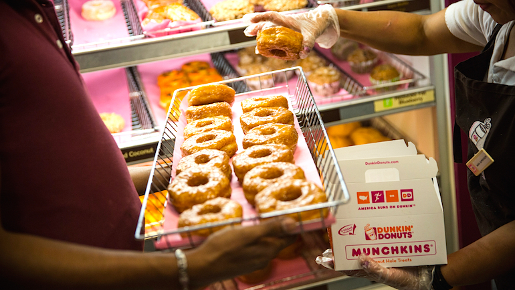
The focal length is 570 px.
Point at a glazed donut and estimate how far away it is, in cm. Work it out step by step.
Location: (291, 198)
Edge pixels: (255, 197), (326, 199)
Apparent size = √((326 − 255)² + (199 − 197)²) = 71 px
True size ≈ 9.2 cm
Distance = focal length × true size ÷ apparent size = 570 × 9.2 ÷ 71 = 73.9 cm
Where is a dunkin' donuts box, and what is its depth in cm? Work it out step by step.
Location: (389, 207)
Edge pixels: (381, 142), (394, 266)
Apparent size = √((394 − 381)² + (266 − 142)²) = 125 px
True size ≈ 18.0 cm
Distance = focal length × true size ÷ apparent size = 570 × 18.0 ÷ 125 = 82.1 cm
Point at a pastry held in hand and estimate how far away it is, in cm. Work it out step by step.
Location: (279, 43)
Edge pixels: (256, 39), (301, 46)
Apparent size = √((301 − 256)² + (46 − 39)²) = 46 px
True size ≈ 8.0 cm
Distance = focal length × true size ÷ apparent size = 570 × 8.0 ÷ 46 = 99.1 cm
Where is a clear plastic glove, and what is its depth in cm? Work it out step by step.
Location: (300, 23)
Edge pixels: (243, 21), (339, 29)
Apparent size = √((339 − 243)² + (29 − 21)²) = 96 px
True size ≈ 18.5 cm
Distance = focal length × true size ÷ apparent size = 570 × 18.5 ÷ 96 = 109.8 cm
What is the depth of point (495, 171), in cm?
87.1
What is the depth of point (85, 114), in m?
0.769
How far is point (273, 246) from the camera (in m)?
0.683
